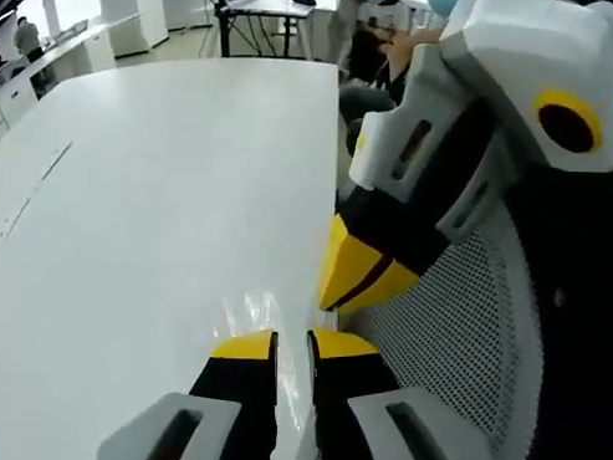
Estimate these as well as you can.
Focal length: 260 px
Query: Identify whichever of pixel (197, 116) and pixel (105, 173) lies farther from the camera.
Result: pixel (197, 116)
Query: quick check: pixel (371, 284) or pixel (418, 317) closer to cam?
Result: pixel (371, 284)
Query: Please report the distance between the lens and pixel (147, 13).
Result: 94.2 inches
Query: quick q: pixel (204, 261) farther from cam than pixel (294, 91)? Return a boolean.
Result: false
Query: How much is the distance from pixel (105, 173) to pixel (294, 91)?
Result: 16.8 inches
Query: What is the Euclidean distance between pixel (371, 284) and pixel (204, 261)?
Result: 8.5 inches
